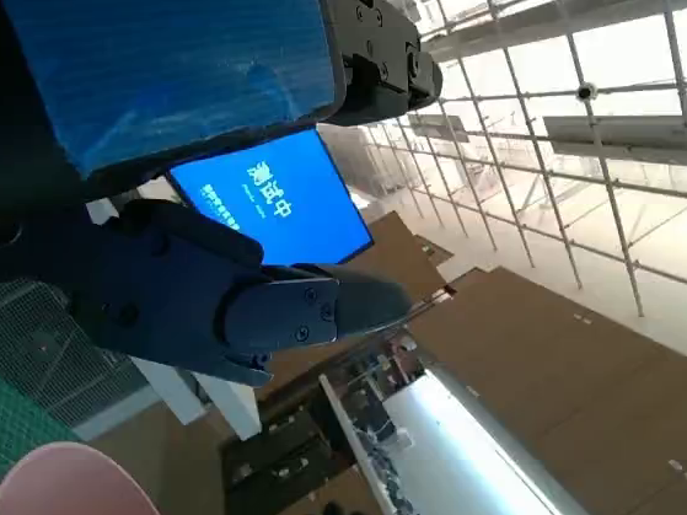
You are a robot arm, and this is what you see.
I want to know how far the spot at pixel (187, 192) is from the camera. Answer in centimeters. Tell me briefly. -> Measured from the camera, the spot at pixel (187, 192) is 105.2 cm away.
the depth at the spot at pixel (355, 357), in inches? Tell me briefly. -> Seen from the camera, the spot at pixel (355, 357) lies at a depth of 145.1 in.
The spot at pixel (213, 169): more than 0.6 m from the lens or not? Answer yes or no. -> Yes.
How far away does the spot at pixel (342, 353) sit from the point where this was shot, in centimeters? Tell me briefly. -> In this image, the depth of the spot at pixel (342, 353) is roughly 367.2 cm.
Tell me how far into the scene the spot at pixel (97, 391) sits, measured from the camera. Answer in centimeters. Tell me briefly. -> The depth of the spot at pixel (97, 391) is 126.3 cm.
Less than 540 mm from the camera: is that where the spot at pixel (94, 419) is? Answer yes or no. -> No.
